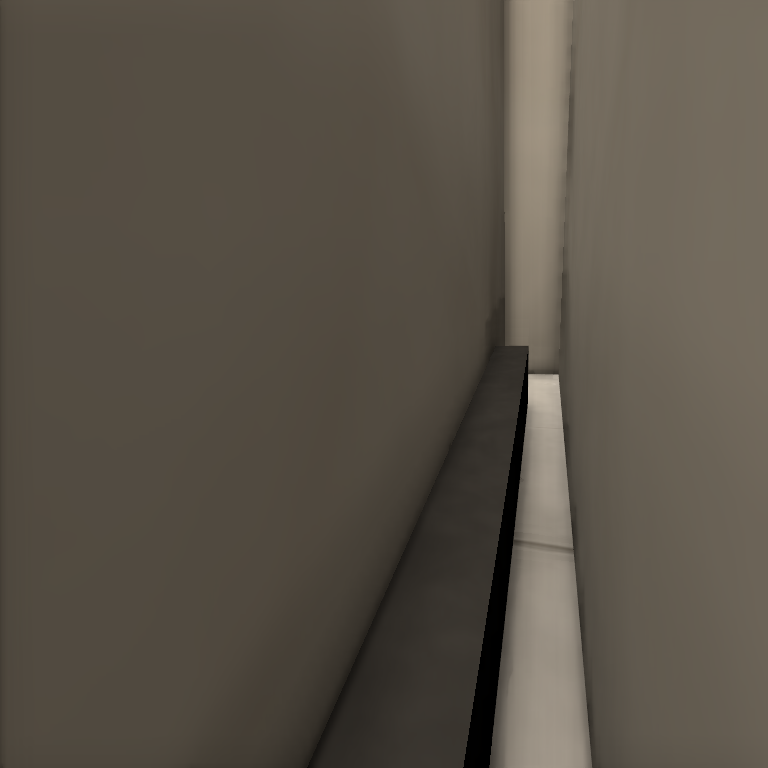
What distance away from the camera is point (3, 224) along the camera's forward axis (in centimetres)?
6.9

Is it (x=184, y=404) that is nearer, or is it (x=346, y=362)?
(x=184, y=404)

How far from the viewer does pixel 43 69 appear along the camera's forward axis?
73 millimetres

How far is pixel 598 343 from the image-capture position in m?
0.275

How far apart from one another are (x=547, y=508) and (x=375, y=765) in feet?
1.268

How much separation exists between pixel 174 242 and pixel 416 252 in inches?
8.28

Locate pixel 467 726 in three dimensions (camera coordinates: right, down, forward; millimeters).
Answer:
(36, 146, 174)

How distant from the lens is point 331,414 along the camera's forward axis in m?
0.177

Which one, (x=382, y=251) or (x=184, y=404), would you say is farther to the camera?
(x=382, y=251)

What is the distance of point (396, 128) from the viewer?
24.4 centimetres

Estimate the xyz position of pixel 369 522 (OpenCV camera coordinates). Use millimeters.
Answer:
(-8, 75, 220)

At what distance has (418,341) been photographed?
0.979ft

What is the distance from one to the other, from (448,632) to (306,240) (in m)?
0.207

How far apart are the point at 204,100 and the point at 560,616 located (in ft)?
1.382

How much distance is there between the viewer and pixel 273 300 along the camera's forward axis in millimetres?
137

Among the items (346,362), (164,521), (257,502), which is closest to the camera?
(164,521)

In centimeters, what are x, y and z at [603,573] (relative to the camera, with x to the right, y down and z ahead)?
(12.3, 10.7, 22.9)

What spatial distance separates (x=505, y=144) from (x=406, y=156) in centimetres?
71.2

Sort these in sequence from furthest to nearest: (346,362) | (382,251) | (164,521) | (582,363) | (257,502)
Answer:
(582,363) → (382,251) → (346,362) → (257,502) → (164,521)

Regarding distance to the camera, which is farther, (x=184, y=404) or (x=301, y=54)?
(x=301, y=54)

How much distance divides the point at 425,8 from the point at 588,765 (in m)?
0.520

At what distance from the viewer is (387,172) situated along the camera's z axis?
232 millimetres

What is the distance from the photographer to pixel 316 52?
15.9 cm
